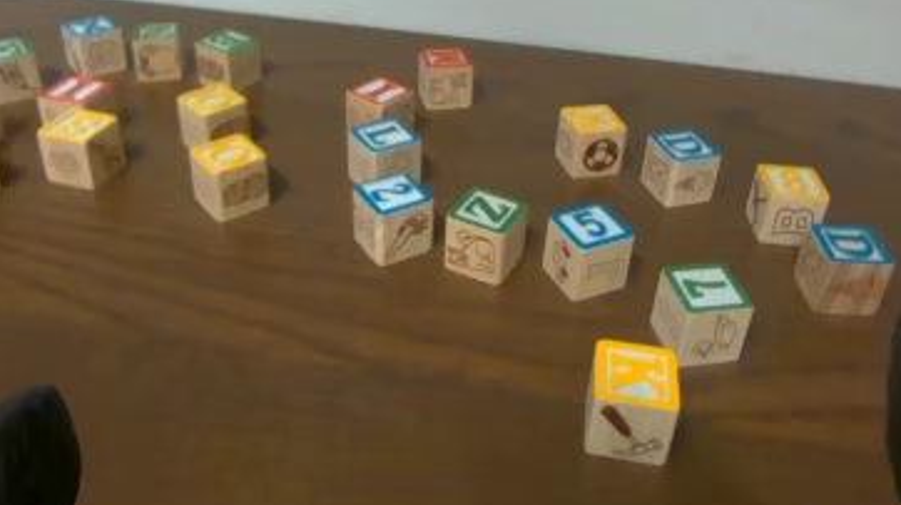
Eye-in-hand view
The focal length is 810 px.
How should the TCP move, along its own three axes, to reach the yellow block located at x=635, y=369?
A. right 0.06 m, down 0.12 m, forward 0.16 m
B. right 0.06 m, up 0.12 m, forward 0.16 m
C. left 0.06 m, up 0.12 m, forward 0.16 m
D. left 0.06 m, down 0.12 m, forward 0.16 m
A.

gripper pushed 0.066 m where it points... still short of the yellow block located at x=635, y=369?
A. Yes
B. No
A.

